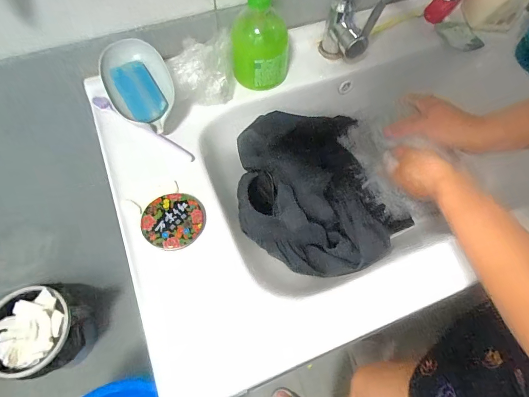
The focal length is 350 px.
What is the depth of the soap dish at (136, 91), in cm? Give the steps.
Edges: (119, 40), (161, 133)
Real size ≈ 13.6 cm
Size in the image = √((161 − 119)² + (133 − 40)²) = 102 px
Distance = focal length × real size ÷ size in the image = 350 × 13.6 ÷ 102 = 46.7 cm
